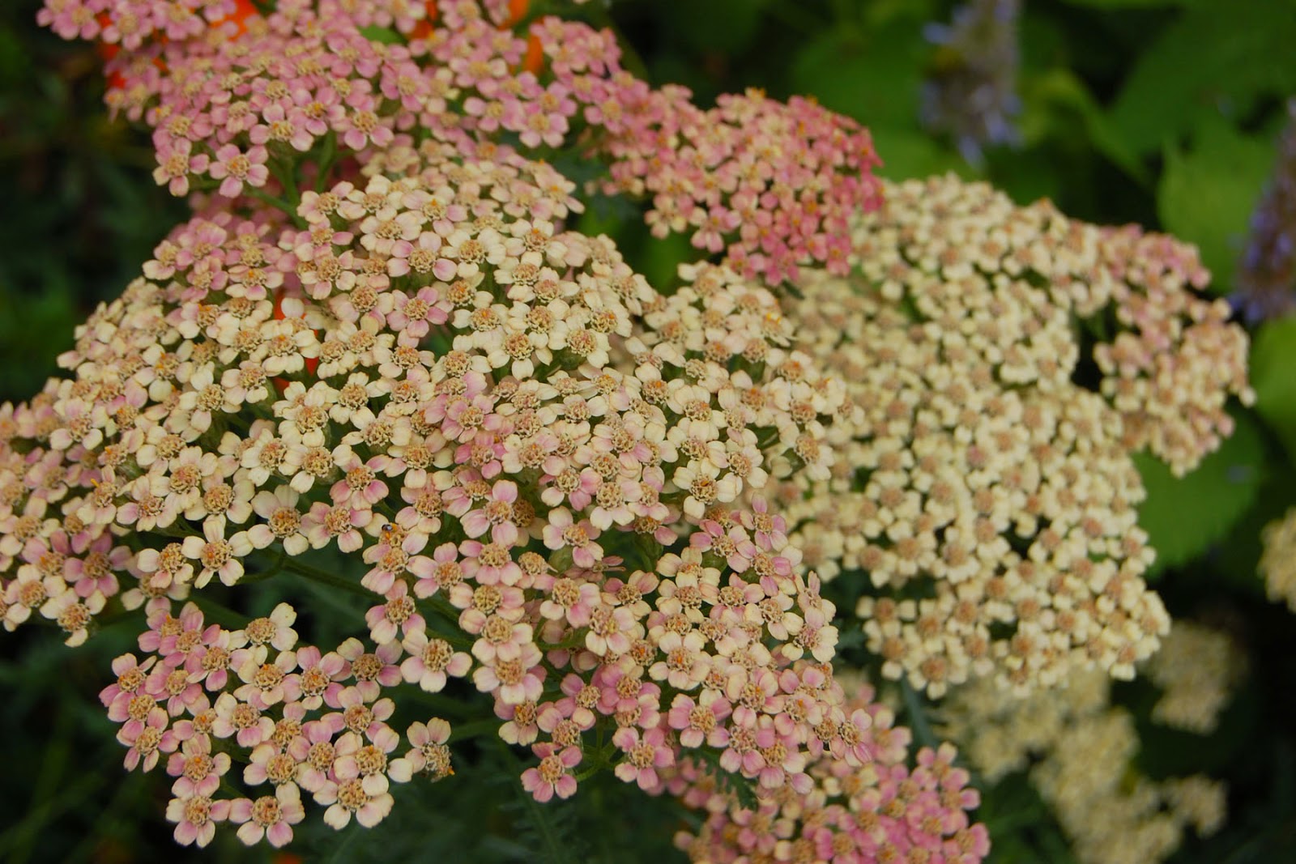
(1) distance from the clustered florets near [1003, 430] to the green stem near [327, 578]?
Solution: 0.076 metres
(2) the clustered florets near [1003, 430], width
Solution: 0.053 metres
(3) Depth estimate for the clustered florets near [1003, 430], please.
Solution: 0.193 metres
